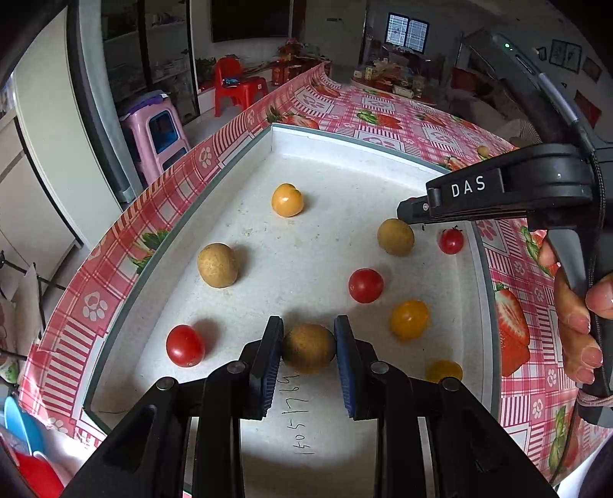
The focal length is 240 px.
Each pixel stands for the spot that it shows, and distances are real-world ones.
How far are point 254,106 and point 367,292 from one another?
0.793 ft

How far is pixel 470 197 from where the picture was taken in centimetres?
7.5

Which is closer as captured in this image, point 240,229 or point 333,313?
point 333,313

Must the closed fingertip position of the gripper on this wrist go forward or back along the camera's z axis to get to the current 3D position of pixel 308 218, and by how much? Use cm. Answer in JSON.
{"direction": "forward", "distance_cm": 5.6}

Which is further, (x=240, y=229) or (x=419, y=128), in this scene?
(x=419, y=128)

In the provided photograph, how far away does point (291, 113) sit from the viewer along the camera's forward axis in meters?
0.31

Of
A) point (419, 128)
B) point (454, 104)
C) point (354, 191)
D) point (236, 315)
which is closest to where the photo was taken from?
point (236, 315)

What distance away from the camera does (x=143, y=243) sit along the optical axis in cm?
13.5

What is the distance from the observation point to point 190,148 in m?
1.22

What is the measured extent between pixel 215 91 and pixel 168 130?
0.81 m

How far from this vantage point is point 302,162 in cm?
23.7

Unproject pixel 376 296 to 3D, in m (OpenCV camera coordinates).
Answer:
(0.041, 0.021, 0.138)

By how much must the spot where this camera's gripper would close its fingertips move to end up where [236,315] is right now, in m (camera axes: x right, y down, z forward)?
(-0.043, -0.002, 0.004)

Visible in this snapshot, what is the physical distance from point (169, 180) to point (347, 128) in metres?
0.28

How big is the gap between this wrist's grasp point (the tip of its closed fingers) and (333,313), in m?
0.02

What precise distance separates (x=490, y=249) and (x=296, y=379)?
223 mm

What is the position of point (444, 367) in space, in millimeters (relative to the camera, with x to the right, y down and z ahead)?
(78, 60, 110)

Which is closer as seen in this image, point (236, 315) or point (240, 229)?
point (236, 315)

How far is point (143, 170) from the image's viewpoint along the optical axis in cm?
99.5

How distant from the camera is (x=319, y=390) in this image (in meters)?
0.11

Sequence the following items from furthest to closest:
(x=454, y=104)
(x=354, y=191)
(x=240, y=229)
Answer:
(x=454, y=104)
(x=354, y=191)
(x=240, y=229)

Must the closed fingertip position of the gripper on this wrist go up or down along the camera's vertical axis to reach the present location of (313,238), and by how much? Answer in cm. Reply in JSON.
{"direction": "up", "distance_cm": 5.2}

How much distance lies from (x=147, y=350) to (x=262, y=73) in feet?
9.87

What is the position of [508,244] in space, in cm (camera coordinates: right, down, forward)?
(23.2, -2.1, 20.3)

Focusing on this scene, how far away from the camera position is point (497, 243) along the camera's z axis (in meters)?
0.20

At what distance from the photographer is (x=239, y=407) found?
0.06 metres

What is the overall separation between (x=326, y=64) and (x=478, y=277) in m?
4.23
